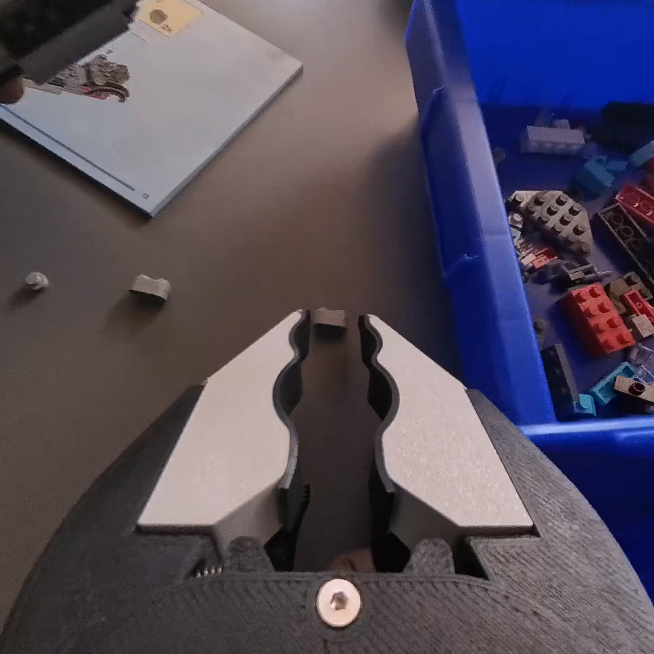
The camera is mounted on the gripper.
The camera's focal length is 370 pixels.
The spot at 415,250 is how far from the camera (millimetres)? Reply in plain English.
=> In camera coordinates, the spot at 415,250 has a depth of 185 mm.
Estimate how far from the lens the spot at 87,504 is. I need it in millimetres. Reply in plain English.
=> The spot at 87,504 lies at roughly 66 mm from the camera.
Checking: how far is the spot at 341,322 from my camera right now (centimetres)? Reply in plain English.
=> The camera is separated from the spot at 341,322 by 16.1 cm.
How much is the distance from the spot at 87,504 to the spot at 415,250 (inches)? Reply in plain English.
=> The vector from the spot at 87,504 to the spot at 415,250 has a length of 6.4 in.
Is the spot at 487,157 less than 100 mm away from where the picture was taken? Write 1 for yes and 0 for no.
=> 0
